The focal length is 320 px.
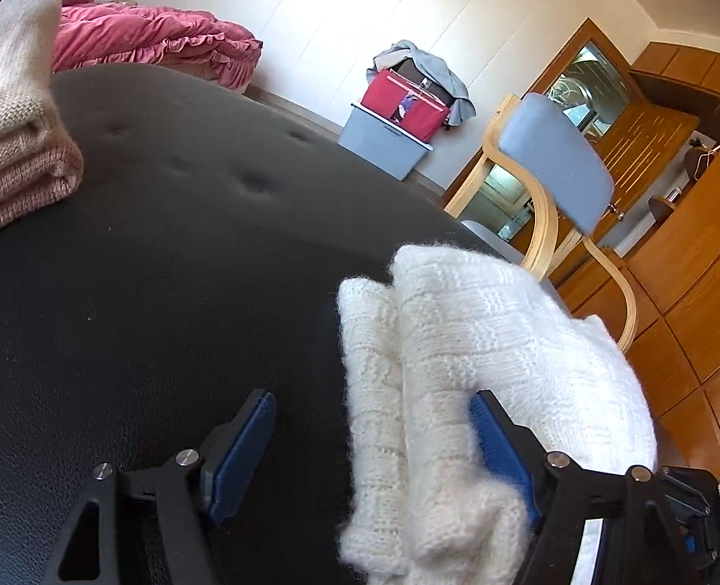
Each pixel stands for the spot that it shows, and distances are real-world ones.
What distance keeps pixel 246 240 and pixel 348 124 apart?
6.556ft

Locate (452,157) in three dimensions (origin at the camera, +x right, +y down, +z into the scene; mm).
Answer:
(723, -1075, 2288)

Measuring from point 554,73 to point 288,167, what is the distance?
2630 millimetres

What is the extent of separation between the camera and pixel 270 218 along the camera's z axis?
200mm

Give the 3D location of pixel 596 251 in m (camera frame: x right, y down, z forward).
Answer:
(0.747, -0.140, 0.799)

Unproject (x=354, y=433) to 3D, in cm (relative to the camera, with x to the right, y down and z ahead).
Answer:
(-0.3, 5.7, 12.1)

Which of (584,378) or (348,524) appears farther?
(584,378)

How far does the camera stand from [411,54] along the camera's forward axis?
1529mm

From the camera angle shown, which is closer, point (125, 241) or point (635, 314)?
point (125, 241)

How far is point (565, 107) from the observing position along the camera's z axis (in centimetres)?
202.3

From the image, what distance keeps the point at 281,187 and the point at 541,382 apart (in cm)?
21.8

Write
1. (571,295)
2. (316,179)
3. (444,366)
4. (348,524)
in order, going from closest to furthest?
(348,524), (444,366), (316,179), (571,295)

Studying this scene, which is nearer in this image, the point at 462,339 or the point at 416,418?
the point at 416,418

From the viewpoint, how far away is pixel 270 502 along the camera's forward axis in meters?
0.09

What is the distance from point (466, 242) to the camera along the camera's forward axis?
0.36 meters

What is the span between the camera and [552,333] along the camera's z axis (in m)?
0.15

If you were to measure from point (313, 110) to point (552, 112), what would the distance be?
2009 mm

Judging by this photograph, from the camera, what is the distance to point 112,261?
0.12 meters

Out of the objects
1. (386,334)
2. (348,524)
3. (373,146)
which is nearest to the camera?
(348,524)

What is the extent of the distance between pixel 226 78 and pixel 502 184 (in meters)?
2.94

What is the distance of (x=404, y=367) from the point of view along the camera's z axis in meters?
0.13

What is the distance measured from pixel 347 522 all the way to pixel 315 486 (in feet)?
0.06

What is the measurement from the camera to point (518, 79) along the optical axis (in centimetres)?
178.3
